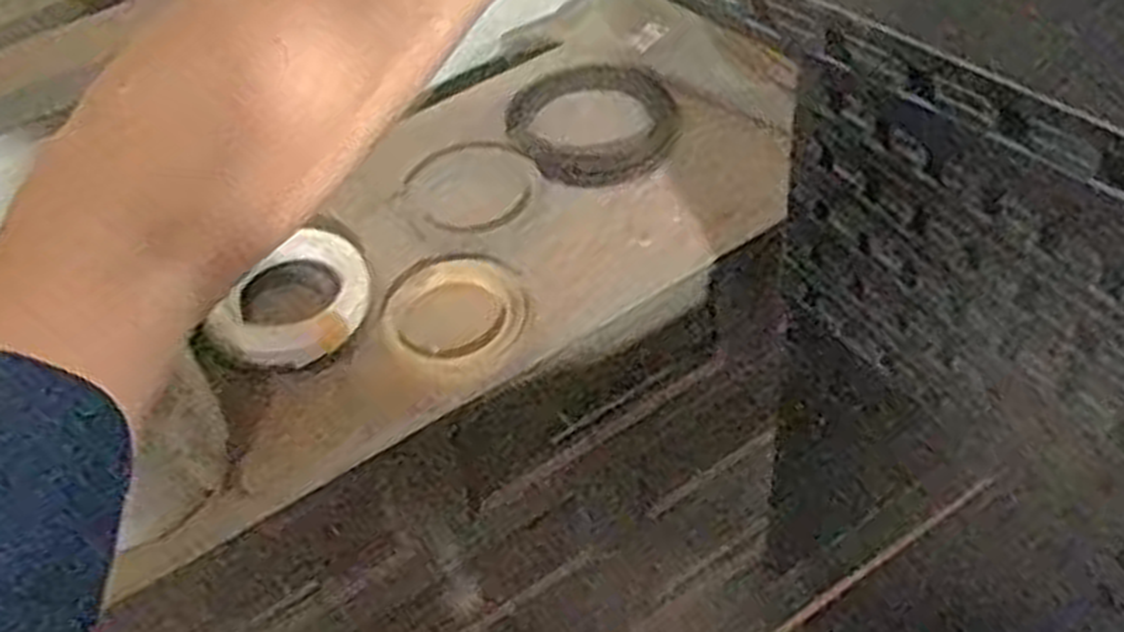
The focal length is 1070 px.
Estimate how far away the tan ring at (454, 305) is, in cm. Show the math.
Edge pixels: (382, 312), (528, 311)
Actual size ≈ 13.9 cm
Size in the image = √((528 - 382)² + (312 - 311)²) = 146 px
Distance from the camera = focal length · actual size / size in the image = 1070 · 13.9 / 146 = 101.9 cm
